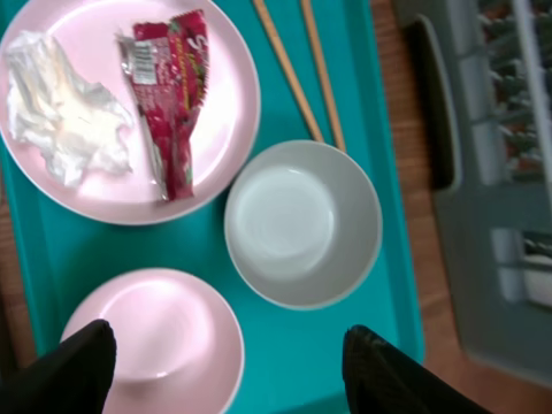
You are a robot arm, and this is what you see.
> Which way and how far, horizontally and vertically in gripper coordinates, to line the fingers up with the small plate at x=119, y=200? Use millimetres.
In the tool frame, pointing the fingers straight at the small plate at x=119, y=200 calls for a shift of 83 millimetres to the left and 44 millimetres down.
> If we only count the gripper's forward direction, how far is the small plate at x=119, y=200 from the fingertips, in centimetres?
Approx. 18.0 centimetres.
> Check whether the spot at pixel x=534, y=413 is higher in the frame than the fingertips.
No.
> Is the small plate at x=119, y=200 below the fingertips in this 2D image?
No.
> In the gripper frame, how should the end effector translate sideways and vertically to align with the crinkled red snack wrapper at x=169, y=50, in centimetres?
It's 4.5 centimetres to the left and 5.6 centimetres up in the gripper's frame.
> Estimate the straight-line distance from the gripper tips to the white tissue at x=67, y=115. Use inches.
About 8.6 inches from the white tissue at x=67, y=115.
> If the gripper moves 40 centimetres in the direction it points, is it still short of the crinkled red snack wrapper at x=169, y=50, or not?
No
